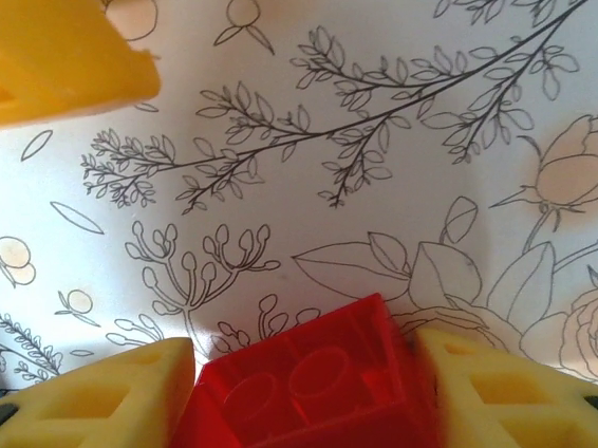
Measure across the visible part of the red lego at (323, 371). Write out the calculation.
Actual size ≈ 5.0 cm
Opposite edges: (201, 371), (416, 371)
Size in pixels = 416 − 201 = 215 px
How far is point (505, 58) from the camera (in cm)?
7.5
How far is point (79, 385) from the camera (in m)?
0.07
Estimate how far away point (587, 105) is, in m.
0.07
